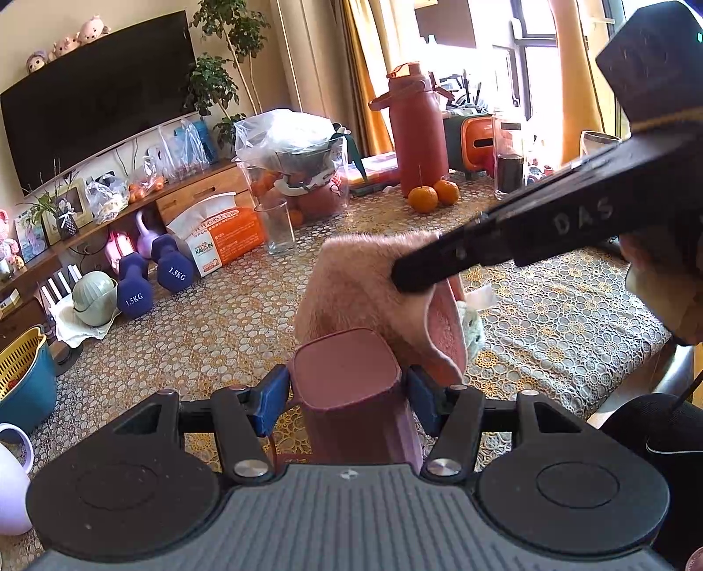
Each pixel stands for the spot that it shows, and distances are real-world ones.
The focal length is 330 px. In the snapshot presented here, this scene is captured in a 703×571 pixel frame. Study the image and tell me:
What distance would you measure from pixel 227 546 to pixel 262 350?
307 mm

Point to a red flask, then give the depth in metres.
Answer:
(415, 132), 0.536 metres

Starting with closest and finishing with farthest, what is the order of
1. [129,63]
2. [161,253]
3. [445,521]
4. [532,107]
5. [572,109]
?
[445,521] → [161,253] → [572,109] → [129,63] → [532,107]

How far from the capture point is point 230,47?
4.406 feet

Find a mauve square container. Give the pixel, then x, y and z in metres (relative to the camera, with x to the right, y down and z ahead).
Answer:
(347, 374), at (0.000, 0.036, 0.145)

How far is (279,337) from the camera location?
0.35 m

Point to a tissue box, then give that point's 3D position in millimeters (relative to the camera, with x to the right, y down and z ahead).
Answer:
(220,240), at (-205, -85, 498)

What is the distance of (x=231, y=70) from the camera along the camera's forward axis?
4.708ft

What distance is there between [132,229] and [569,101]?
6.586 ft

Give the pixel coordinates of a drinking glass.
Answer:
(277,229)

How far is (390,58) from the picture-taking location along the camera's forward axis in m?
1.42

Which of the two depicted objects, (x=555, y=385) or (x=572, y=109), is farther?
(x=572, y=109)

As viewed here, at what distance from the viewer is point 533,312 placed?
0.999 ft

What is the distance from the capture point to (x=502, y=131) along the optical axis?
476 millimetres

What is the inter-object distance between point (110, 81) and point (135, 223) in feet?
2.77

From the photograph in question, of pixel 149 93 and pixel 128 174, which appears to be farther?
pixel 128 174

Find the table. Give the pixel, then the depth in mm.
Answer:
(567,316), 286 mm

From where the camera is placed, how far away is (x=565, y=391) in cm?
22.1

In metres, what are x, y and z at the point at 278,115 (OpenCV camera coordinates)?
(-0.116, -0.299, 0.489)

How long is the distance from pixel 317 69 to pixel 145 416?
1859 millimetres

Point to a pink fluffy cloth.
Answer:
(365, 281)

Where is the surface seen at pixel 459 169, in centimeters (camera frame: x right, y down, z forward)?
(25.1, -27.7, 67.5)

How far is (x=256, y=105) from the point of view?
159.9cm
